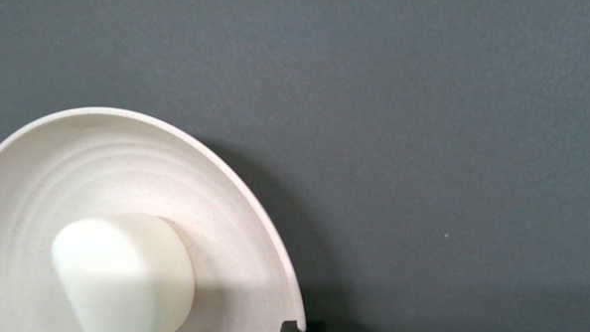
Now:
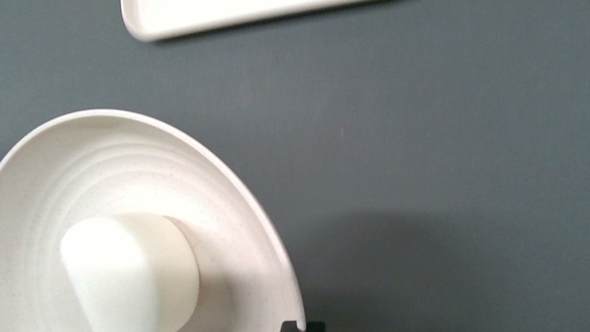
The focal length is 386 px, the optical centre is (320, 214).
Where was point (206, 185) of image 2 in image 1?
moved
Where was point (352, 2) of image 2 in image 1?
out of view
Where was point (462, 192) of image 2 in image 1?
[506, 42]
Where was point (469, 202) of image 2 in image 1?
[520, 61]
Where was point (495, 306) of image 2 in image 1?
[575, 265]
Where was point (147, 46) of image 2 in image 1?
out of view
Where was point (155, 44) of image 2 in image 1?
out of view
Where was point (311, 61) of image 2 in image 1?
out of view
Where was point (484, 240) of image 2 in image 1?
[551, 134]
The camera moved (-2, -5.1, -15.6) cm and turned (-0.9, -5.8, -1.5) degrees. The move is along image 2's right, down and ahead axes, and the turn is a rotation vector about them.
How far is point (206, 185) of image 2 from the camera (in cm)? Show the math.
Same point in image 1: it moved, so can't triangulate
Estimated depth ≈ 16.9 cm
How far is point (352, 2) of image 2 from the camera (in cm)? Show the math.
Same point in image 1: out of view, so can't triangulate
Estimated depth ≈ 31.1 cm
